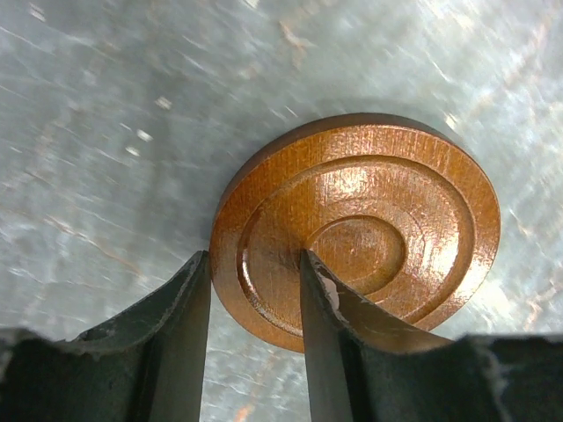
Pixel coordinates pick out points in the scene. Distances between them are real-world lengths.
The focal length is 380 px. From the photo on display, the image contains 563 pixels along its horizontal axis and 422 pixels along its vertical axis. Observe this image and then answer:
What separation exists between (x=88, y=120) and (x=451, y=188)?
0.413 feet

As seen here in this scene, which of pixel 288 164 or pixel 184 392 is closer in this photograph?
pixel 184 392

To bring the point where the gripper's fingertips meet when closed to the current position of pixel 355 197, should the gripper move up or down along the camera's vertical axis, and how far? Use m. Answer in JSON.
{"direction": "up", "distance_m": 0.024}

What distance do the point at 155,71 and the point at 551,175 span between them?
145 millimetres

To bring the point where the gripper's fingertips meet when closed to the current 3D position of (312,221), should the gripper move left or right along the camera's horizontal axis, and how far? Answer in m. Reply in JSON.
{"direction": "right", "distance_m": 0.022}

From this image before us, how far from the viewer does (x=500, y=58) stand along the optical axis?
122 mm

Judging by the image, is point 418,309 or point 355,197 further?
point 418,309

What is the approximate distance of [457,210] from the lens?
141mm

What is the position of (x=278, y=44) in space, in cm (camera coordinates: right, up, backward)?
(-0.1, 5.0, -11.4)

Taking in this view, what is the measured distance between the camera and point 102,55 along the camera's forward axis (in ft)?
0.368

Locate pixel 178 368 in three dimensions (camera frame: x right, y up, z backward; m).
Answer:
(-0.021, -0.032, -0.076)

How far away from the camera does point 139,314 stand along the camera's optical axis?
0.084m

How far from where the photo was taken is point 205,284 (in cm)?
11.1

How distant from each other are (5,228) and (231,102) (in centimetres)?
10.2

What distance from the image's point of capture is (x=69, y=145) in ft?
0.413

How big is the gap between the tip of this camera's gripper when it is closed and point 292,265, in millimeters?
15

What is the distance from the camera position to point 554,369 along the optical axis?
34mm

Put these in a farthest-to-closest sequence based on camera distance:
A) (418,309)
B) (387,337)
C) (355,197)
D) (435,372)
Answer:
1. (418,309)
2. (355,197)
3. (387,337)
4. (435,372)

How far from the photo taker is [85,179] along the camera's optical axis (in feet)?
0.437

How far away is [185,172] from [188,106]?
0.024 meters

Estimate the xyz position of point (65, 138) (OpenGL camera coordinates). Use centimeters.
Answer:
(-7.3, 2.5, -12.5)

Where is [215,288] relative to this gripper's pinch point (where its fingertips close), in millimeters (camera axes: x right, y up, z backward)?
(-16, -12, -1)

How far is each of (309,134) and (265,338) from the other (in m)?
0.094

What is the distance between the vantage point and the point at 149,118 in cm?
12.3

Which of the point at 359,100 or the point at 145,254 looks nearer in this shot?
the point at 359,100

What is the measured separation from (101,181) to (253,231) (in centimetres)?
5.8

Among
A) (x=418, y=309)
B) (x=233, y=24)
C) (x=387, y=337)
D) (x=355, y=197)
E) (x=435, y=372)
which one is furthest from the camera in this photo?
(x=418, y=309)
